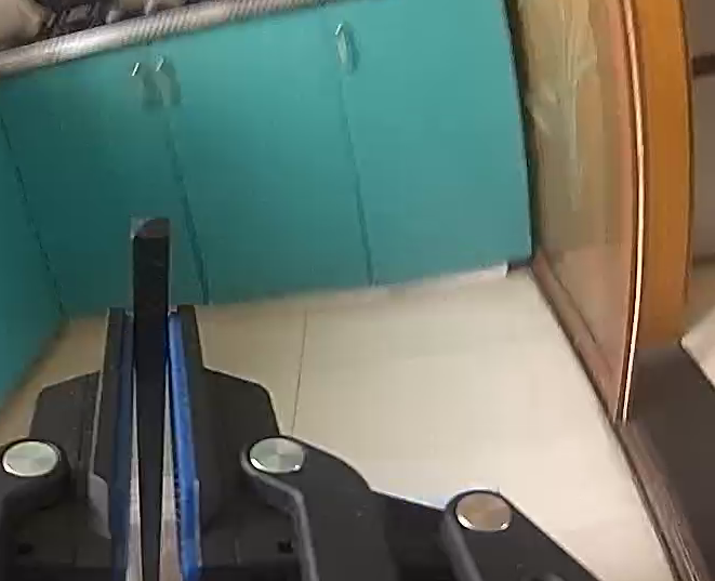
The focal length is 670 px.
Query: Which one is less deep in the scene, the spot at (393, 391) or the spot at (91, 498)?
Result: the spot at (91, 498)
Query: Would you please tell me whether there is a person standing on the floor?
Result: No, there is no person standing on the floor.
Query: From this vantage point, how far off is the spot at (703, 258)? Roughly is fine.
Result: 156 cm
Query: Which one is more in the foreground, the spot at (202, 441) or the spot at (242, 133)?
Result: the spot at (202, 441)
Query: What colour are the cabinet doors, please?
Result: Teal, a blue-green colour
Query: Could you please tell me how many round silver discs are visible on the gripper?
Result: There are three round silver discs visible on the gripper.
